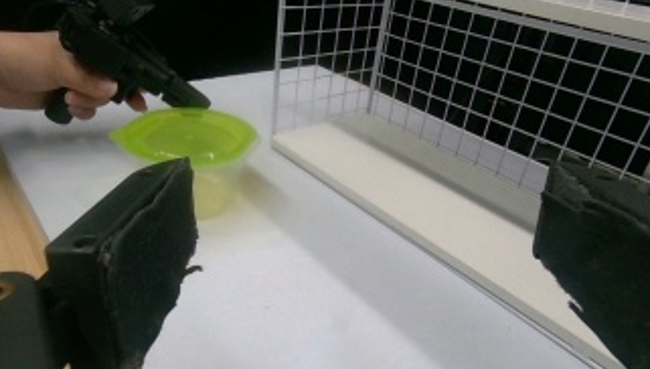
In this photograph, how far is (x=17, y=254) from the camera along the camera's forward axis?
328 millimetres

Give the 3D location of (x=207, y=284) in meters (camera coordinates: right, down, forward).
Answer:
(-0.080, 0.068, 0.302)

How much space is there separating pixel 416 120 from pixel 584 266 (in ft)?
1.732

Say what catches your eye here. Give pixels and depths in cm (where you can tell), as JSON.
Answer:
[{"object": "rack", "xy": [521, 53]}, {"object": "container", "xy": [187, 138], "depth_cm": 35.2}]

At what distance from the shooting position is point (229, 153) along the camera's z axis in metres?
0.342

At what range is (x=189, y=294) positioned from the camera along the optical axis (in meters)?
0.291

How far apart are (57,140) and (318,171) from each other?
26.7 centimetres

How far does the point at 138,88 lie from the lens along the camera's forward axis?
382 millimetres

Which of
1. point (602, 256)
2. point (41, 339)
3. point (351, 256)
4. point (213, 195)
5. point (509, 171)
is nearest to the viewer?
point (41, 339)

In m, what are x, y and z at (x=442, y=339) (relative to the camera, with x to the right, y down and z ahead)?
(0.075, 0.098, 0.285)

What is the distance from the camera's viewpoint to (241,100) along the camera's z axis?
0.596 metres

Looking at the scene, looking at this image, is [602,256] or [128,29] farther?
[128,29]

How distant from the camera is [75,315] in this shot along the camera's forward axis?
0.206 feet

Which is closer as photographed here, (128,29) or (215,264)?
(215,264)

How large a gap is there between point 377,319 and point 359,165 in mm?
186

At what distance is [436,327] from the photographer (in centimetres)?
29.3

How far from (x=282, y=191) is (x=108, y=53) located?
0.189 meters

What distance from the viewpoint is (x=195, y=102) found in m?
0.400
